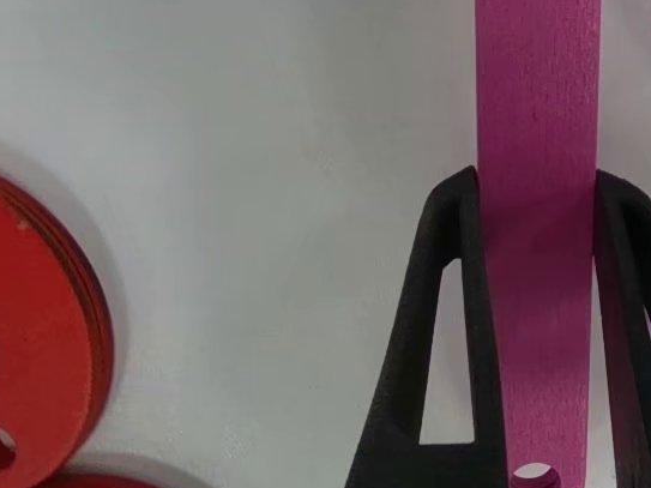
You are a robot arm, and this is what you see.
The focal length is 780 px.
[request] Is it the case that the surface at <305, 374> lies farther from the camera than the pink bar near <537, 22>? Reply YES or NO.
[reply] YES
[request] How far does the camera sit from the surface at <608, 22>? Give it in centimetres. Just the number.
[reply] 12.8
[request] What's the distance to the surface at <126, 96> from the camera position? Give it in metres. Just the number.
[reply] 0.153
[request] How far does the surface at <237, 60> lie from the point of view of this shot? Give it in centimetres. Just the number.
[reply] 14.6
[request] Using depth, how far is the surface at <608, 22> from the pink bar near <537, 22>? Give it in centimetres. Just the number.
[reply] 3.2
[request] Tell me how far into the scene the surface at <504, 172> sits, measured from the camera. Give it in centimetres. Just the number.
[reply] 11.3
